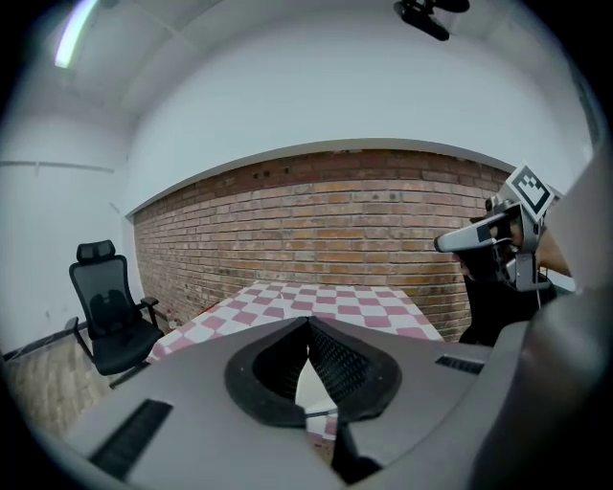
[request] Report the depth difference of point x=280, y=289 with respect to the table at pixel x=315, y=300.
[reply] 5.0 inches
[request] How far into the scene is point x=316, y=137, counting from the camera?
[reply] 21.3 inches
[request] Point x=305, y=206 closer than point x=246, y=263?
[reply] yes
[request] At what distance from the camera does point x=270, y=187 appear?
[reply] 30.2 inches
